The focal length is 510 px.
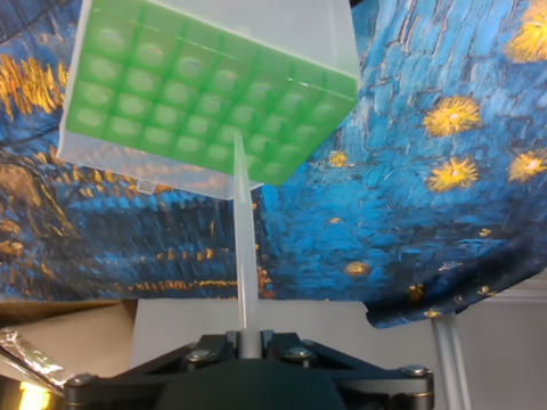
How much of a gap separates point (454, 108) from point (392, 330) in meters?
0.480

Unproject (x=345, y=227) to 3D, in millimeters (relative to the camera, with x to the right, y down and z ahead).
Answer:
(88, 27, 629)

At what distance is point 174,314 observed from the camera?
874 millimetres

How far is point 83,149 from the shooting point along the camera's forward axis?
342 millimetres

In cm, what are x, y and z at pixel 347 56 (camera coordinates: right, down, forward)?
(3.5, -7.1, 24.7)

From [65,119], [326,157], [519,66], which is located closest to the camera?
[65,119]

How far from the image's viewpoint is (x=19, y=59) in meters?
0.393

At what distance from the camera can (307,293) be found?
0.819 metres

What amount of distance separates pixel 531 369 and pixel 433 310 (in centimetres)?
21.2

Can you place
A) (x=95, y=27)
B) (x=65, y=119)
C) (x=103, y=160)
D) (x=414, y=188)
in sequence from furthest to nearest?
(x=414, y=188)
(x=103, y=160)
(x=65, y=119)
(x=95, y=27)

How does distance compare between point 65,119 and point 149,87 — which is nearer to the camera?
point 149,87

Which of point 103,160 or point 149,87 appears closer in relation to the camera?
point 149,87

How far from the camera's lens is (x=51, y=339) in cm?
129.3

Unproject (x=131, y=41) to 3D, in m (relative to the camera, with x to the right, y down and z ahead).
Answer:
(-0.058, -0.066, 0.208)

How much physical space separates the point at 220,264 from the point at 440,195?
31.9cm

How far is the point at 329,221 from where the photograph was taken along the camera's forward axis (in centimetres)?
61.7

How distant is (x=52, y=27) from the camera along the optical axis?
14.45 inches

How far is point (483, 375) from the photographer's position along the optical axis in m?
0.809

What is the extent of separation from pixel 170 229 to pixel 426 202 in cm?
30.6

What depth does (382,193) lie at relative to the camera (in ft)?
1.839

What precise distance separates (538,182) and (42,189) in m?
0.523

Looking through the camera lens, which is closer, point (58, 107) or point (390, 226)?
point (58, 107)
